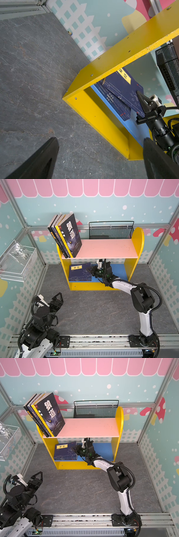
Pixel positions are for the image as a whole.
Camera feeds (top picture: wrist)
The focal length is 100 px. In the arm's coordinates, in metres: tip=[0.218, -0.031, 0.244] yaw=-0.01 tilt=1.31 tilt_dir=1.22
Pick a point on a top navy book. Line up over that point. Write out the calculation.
Top navy book: at (123, 86)
Where the gripper would land: (9, 161)
Offset right in the image ≈ 0.183 m
Offset up in the image ≈ 0.199 m
Image right, in the arm's axes = (cos(yaw), sin(yaw)) = (cos(-0.01), sin(-0.01)) = (1.000, -0.010)
Image up, in the arm's axes = (-sin(yaw), cos(yaw)) = (0.010, 1.000)
Move = offset right × image right + offset up × image up = 0.183 × (1.000, -0.010) + 0.199 × (0.010, 1.000) = (0.185, 0.197) m
Target = tip + move = (0.218, -0.031) + (0.185, 0.197) = (0.403, 0.166) m
Distance to move = √(0.185² + 0.197²) = 0.270 m
Lined up before moving (within 0.02 m)? 0.270 ≥ 0.02, so no
